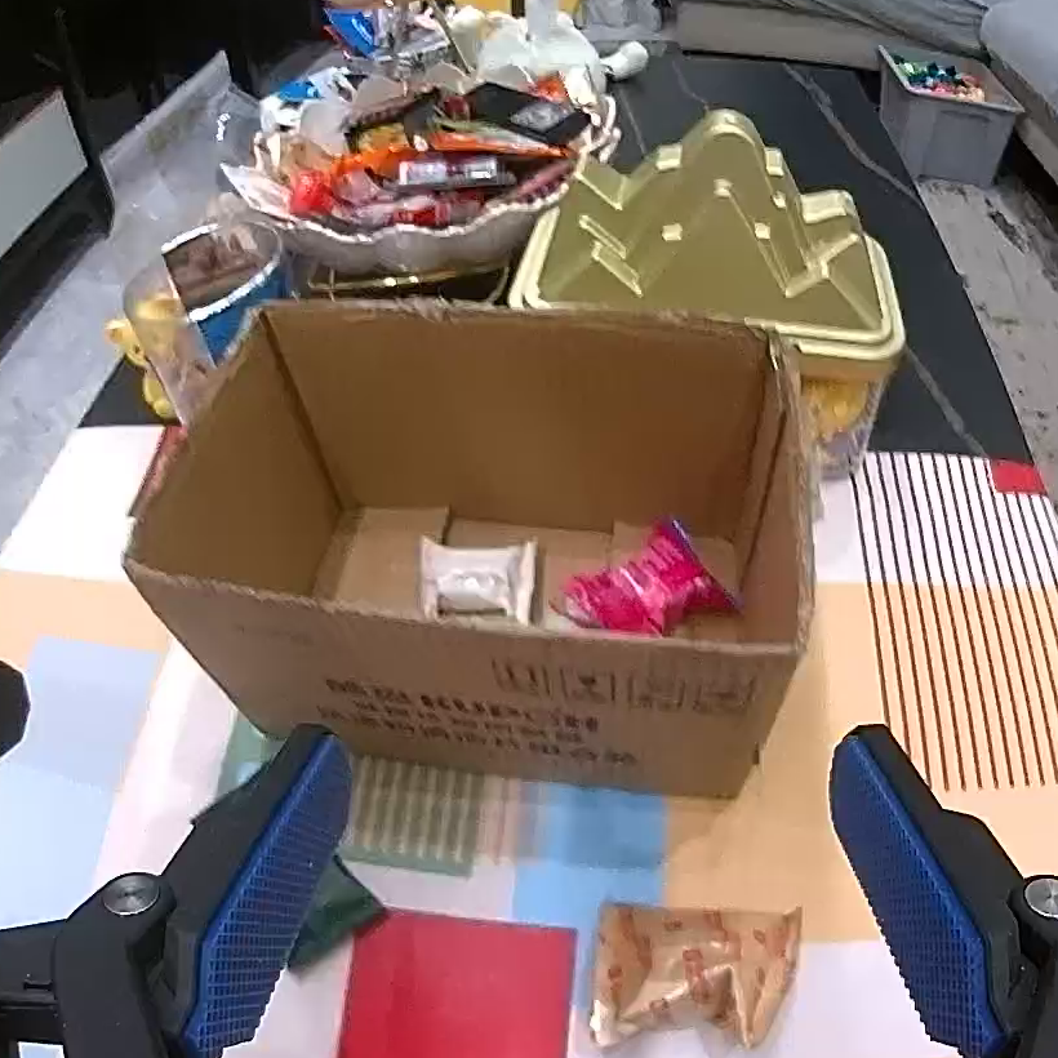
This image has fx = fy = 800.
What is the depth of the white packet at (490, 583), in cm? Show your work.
Real span ≈ 5.7 cm
Opposite edges: (420, 583), (535, 584)
Span in the image = √((535 - 420)² + (584 - 583)²) = 115 px
Depth = focal length · real span / span in the image = 800 · 5.7 / 115 = 39.7 cm
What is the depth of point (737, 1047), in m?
0.272
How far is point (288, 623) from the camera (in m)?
0.248
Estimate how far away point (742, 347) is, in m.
0.319
